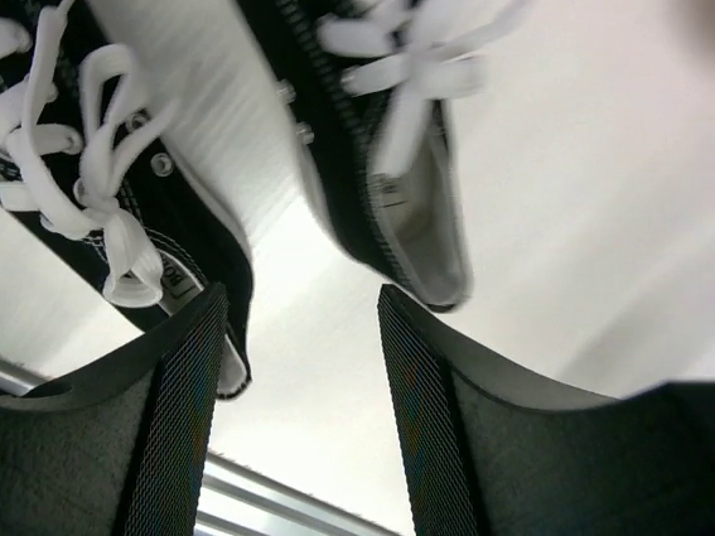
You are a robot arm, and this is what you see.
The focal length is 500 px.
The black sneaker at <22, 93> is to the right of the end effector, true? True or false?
False
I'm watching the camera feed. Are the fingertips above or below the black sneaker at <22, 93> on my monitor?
Below
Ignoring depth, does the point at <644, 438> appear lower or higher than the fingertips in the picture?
Lower
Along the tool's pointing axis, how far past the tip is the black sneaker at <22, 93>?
1.4 inches
